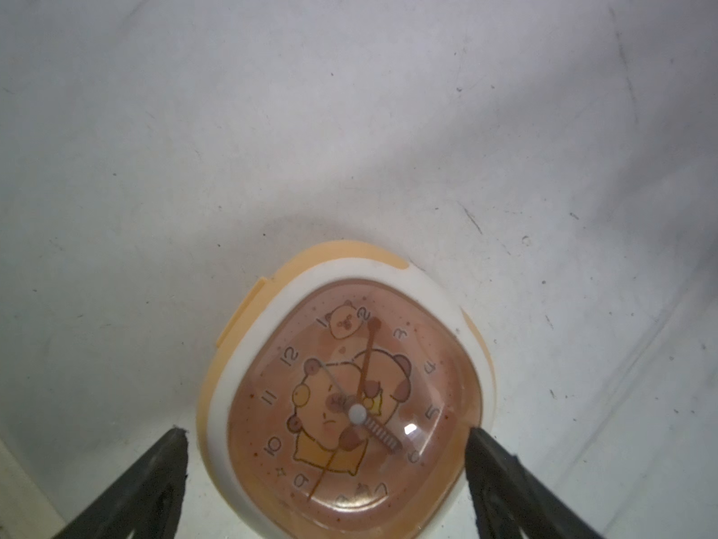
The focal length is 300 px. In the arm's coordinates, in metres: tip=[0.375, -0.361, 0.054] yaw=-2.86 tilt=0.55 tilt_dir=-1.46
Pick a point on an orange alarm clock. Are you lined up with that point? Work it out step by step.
Orange alarm clock: at (348, 397)
Going straight down, the gripper lands at: (317, 438)
Offset right in the picture ≈ 0.010 m
Offset up in the picture ≈ 0.013 m
Picture right, in the arm's axes = (cos(yaw), sin(yaw)) = (cos(-2.86), sin(-2.86)) = (-0.961, -0.278)
Picture up, in the arm's axes = (-sin(yaw), cos(yaw)) = (0.278, -0.961)
Move = offset right · picture right + offset up · picture up = 0.010 · (-0.961, -0.278) + 0.013 · (0.278, -0.961) = (-0.006, -0.015) m
Target = tip + move = (0.375, -0.361) + (-0.006, -0.015) = (0.369, -0.376) m
Length of the move = √((-0.006)² + (-0.015)²) = 0.016 m
Lined up (within 0.02 m)? 0.016 < 0.02, so yes
